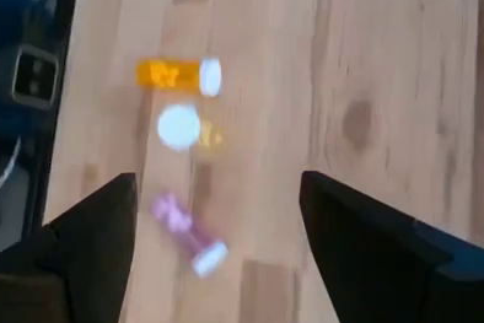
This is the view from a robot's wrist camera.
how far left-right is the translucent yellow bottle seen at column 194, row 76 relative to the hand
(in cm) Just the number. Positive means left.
0.6

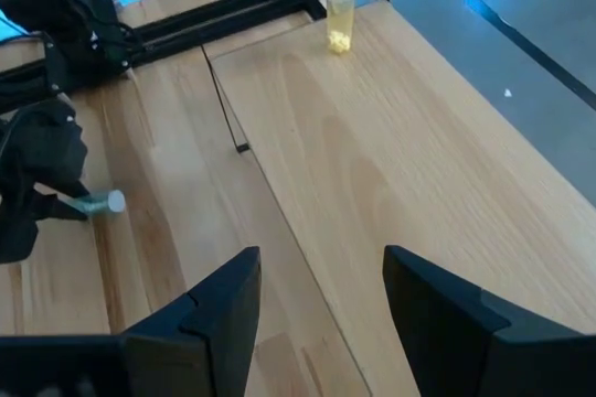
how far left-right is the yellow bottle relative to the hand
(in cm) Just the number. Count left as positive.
-3.0

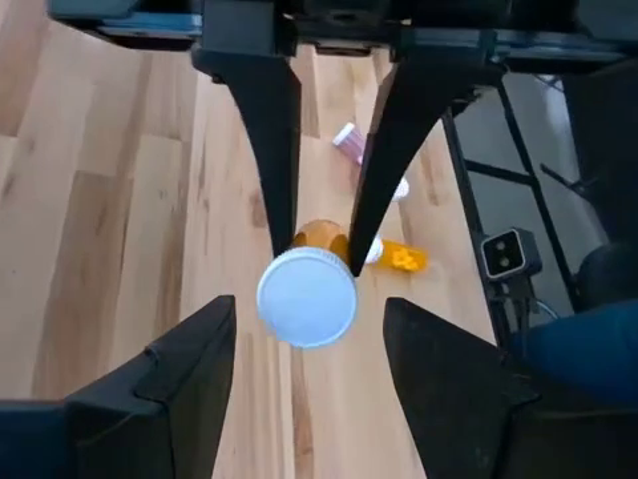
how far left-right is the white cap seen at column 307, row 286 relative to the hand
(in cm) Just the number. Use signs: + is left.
0.3

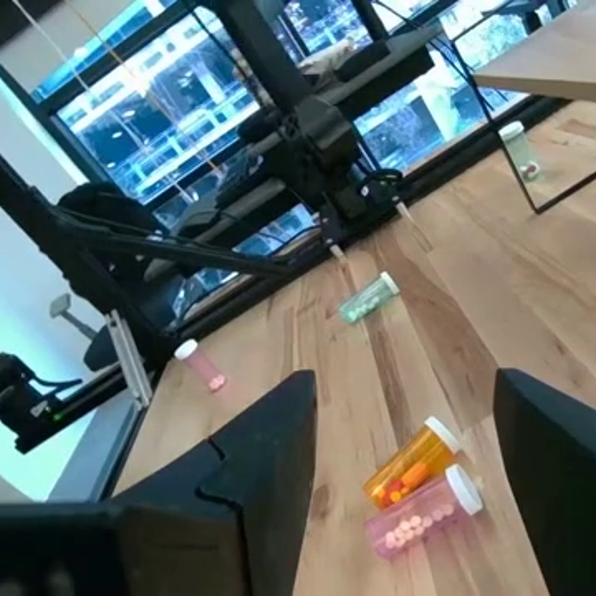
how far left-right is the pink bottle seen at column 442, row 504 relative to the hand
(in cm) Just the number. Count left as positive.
-3.4

